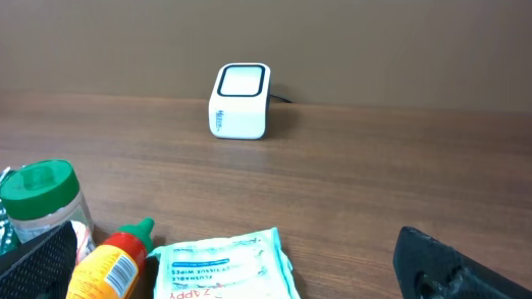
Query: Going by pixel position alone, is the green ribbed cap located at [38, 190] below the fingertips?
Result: no
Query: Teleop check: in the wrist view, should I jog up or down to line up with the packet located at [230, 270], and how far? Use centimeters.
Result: down 15.5
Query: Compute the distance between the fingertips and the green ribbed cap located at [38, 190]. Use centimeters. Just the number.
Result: 27.1
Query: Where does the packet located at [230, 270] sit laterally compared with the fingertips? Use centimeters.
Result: left 0.5
